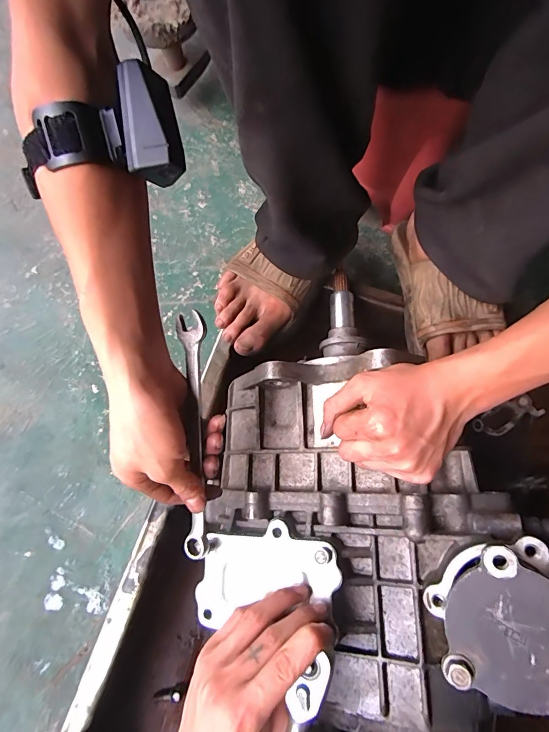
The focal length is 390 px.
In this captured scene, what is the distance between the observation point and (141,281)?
28.0 cm

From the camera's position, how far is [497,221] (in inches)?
11.46

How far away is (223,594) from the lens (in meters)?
0.34

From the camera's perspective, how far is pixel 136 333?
0.27m

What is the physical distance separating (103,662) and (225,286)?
376 millimetres

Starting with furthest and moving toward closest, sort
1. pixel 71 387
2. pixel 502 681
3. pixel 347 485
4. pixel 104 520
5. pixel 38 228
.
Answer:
pixel 38 228
pixel 71 387
pixel 104 520
pixel 347 485
pixel 502 681

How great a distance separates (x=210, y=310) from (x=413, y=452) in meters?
0.38

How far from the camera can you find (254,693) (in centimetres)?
23.5

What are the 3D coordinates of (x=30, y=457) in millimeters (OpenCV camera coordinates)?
(-316, 118, 508)

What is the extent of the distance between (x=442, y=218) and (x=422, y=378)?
6.34 inches

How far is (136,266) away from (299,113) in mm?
144

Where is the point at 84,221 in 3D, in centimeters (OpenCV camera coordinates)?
(-12.4, -9.4, 25.6)

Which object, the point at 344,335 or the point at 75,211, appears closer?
the point at 75,211

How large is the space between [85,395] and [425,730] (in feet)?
1.62

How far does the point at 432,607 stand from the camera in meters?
0.26

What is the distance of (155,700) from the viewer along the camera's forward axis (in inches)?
16.55

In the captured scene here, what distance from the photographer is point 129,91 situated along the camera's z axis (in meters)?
0.25

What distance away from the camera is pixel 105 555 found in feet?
1.56

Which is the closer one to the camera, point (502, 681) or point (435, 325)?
point (502, 681)

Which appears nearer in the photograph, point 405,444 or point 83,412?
point 405,444

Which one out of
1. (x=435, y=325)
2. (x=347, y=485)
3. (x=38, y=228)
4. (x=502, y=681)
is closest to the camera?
(x=502, y=681)

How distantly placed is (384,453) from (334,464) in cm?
7.4

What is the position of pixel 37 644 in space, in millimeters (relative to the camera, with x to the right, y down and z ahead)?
(-270, 318, 447)
